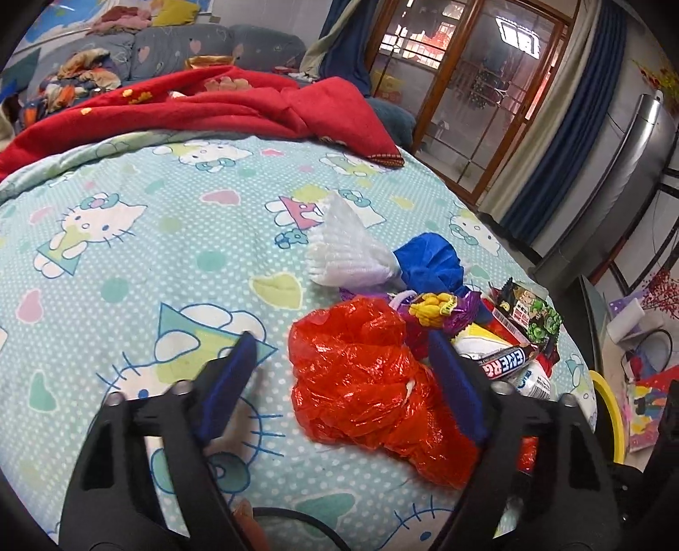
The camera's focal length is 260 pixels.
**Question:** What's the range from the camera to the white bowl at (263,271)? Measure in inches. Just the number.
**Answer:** not in this picture

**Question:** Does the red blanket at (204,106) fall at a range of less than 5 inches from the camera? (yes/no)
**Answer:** no

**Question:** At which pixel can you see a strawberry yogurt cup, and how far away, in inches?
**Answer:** not in frame

